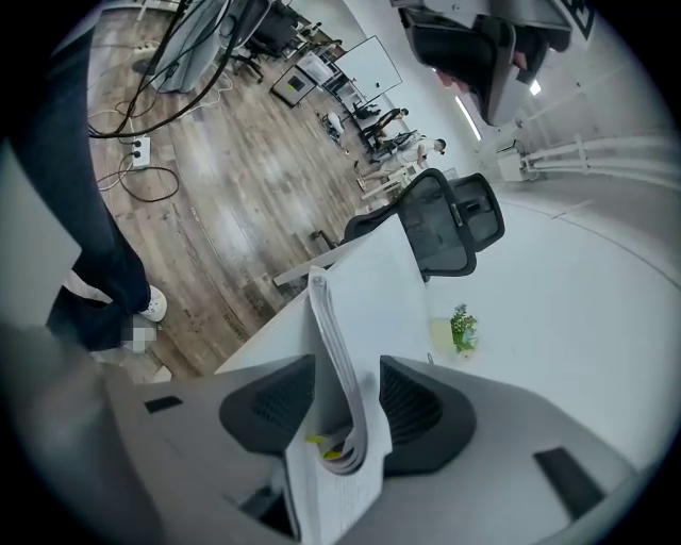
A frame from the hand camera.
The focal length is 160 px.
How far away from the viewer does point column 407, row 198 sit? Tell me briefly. Point column 407, row 198 sits 762 mm from the camera.
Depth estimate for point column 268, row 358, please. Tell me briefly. Along the camera's viewing axis, point column 268, row 358 is 108 mm out.
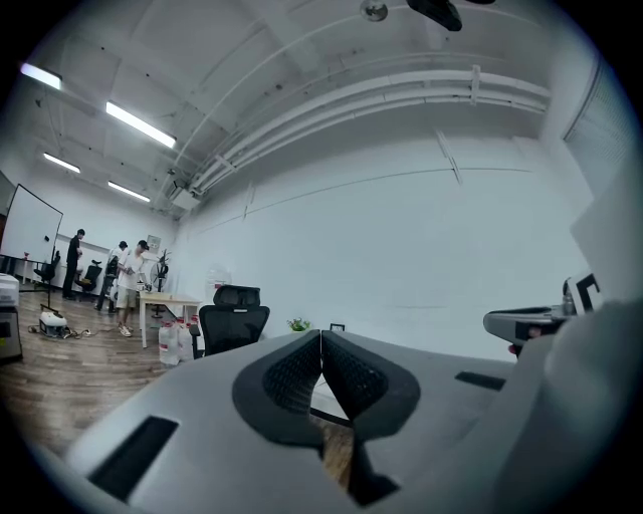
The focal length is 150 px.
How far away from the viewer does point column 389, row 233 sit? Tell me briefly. Point column 389, row 233 sits 1117 mm from the camera.
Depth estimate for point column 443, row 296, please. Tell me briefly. Along the camera's viewing axis, point column 443, row 296 is 834 mm out.
